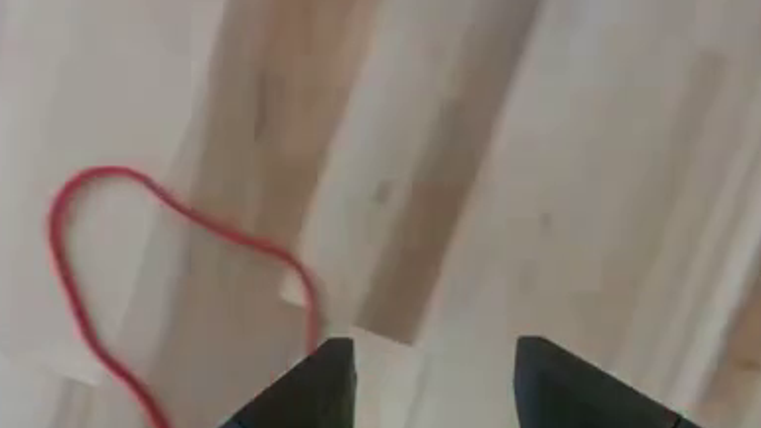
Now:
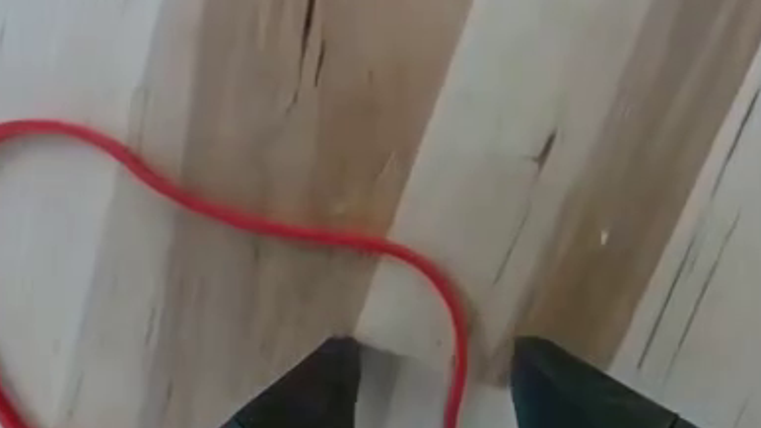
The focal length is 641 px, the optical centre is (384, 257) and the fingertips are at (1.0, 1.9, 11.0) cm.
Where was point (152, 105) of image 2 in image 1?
[178, 169]
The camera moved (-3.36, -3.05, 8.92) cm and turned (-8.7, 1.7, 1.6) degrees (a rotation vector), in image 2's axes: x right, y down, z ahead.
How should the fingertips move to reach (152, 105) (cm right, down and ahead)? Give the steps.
Same point in image 1: (178, 169)
Lens distortion: small
With the camera's turn undone = (178, 169) rotated by (8.7, -1.7, -1.6) degrees = (146, 72)
Shift in y = 72 − 105 = -33 px
Pixels from centre = 72 − 257 = -185 px
Depth = (focal length × move down − pixels from centre × move ahead) ÷ shift = (641 × (-3.05) − (-185) × 8.92) ÷ (-33) = (-1955.05 − (-1650.2)) ÷ (-33) = -304.85 ÷ (-33) = 9.2 cm
Right of the camera = (x − centre x) × depth ÷ focal length = (152 − 384) × 9.2 ÷ 641 = -3.3 cm
Down from the camera = (y − centre y) × depth ÷ focal length = (105 − 257) × 9.2 ÷ 641 = -2.2 cm
From the fingertips = (right, down, depth) − fingertips = (-3.3, -2.2, 9.2) − (1.0, 1.9, 11.0) = (-4.3, -4.1, -1.8) cm
If I closed now, would that point be between the fingertips? no
